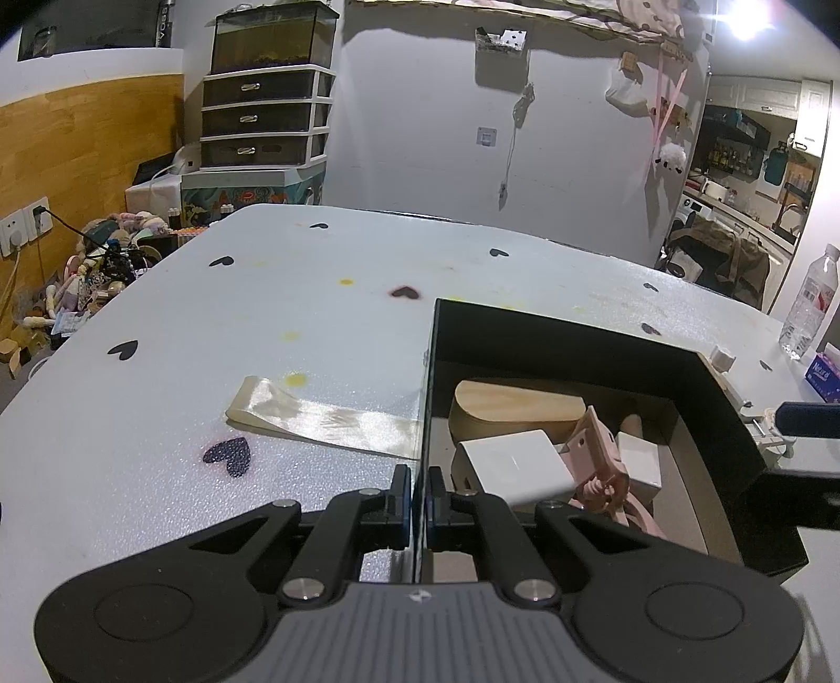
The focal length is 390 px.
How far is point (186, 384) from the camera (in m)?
0.237
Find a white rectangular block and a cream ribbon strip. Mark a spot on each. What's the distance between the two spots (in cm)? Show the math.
White rectangular block: pixel (520, 468), depth ≈ 18.7 cm
Cream ribbon strip: pixel (261, 404), depth ≈ 22.6 cm
Gap in the image plane ≈ 15.0 cm
Depth gap = 22.6 − 18.7 = 3.9 cm
Straight-line distance = √(gap in the image plane² + depth gap²) = √(15.0² + 3.9²) = 15.5 cm
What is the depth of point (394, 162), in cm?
104.8
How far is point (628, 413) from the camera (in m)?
0.261
